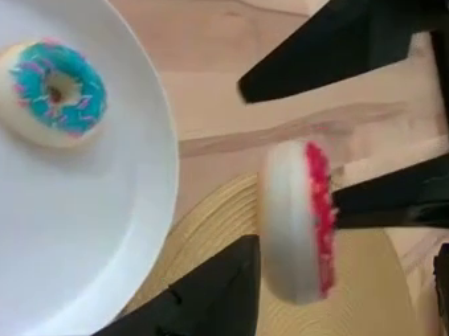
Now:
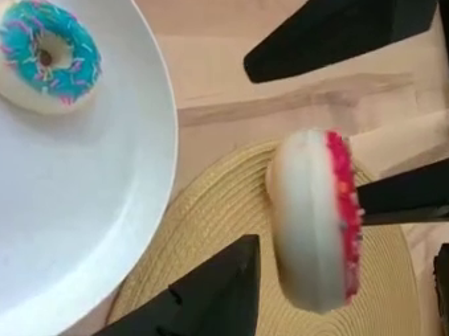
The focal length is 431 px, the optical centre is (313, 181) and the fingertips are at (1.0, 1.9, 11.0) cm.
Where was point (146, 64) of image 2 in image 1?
[149, 98]
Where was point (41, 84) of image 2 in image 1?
[51, 119]
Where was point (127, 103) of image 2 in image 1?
[131, 136]
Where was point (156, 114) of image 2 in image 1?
[158, 144]
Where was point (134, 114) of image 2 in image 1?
[137, 145]
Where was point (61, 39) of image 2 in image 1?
[70, 77]
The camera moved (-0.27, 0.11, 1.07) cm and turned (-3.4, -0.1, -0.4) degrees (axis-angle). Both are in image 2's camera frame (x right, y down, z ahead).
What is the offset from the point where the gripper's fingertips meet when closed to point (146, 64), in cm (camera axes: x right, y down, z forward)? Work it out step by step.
In image 1: (149, 98)
Lens distortion: small
Corrected for the turn = (149, 98) rotated by (3.4, 0.1, 0.4) degrees = (148, 70)
Shift in y = 70 − 64 = 6 px, too small to triangulate
Depth by eye ≈ 22.1 cm
Right of the camera = (x − centre x) × depth ÷ focal length = (146 − 313) × 22.1 ÷ 431 = -8.6 cm
Down from the camera = (y − centre y) × depth ÷ focal length = (64 − 181) × 22.1 ÷ 431 = -6.0 cm
From the fingertips = (right, down, depth) − fingertips = (-8.6, -6.0, 22.1) − (1.0, 1.9, 11.0) = (-9.6, -7.9, 11.1) cm
Between the fingers? no
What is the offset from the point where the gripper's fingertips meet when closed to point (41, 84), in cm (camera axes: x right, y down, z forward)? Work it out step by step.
In image 1: (51, 119)
Lens distortion: small
Corrected for the turn = (51, 119) rotated by (3.4, 0.1, 0.4) degrees = (50, 91)
Shift in x = 50 − 41 = 9 px, too small to triangulate
Depth by eye ≈ 17.8 cm
Right of the camera ≈ -11.4 cm
Down from the camera ≈ -4.1 cm
From the fingertips = (right, down, depth) − fingertips = (-11.4, -4.1, 17.8) − (1.0, 1.9, 11.0) = (-12.4, -6.0, 6.8) cm
Between the fingers? no
